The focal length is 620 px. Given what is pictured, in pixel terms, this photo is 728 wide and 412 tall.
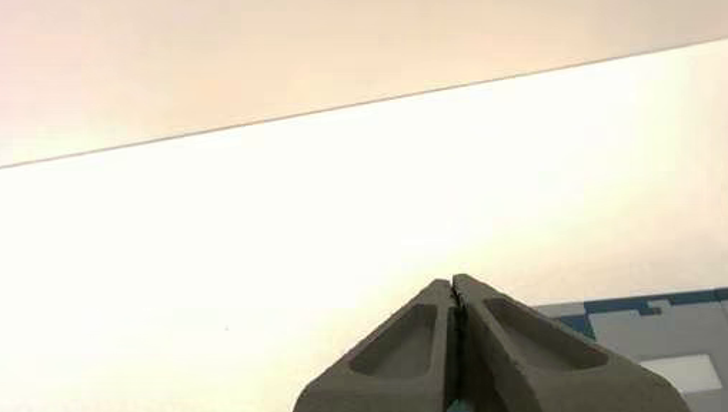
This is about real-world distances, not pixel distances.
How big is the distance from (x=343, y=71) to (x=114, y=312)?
0.316m

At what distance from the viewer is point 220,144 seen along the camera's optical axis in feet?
2.142

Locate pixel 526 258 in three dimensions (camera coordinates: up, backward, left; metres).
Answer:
(-0.048, -0.555, -0.148)

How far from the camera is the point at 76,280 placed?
0.553 m

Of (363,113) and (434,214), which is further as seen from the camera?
(363,113)

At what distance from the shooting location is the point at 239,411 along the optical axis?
47.7cm

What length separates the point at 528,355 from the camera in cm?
9.3

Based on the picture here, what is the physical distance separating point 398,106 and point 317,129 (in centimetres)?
9.4

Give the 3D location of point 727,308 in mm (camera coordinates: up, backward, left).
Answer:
(-73, -420, -258)

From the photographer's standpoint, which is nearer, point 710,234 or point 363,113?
point 710,234

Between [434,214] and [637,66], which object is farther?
[637,66]

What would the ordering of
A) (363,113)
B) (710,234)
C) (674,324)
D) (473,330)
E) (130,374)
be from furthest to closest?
(363,113) > (710,234) > (130,374) > (674,324) > (473,330)

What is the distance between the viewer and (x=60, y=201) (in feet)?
1.995

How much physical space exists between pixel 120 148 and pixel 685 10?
2.145 feet

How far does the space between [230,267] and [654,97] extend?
503 millimetres

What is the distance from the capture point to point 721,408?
0.376 metres

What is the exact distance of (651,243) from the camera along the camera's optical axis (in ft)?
1.844

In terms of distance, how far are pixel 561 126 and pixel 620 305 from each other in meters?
0.288

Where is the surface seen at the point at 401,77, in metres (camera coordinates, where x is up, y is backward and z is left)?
(0.140, -0.671, -0.043)

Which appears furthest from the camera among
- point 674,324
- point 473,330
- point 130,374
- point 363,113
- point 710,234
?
point 363,113

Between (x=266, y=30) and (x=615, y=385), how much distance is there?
0.556 m

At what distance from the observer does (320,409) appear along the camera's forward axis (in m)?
0.079

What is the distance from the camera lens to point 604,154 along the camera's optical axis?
0.634 meters
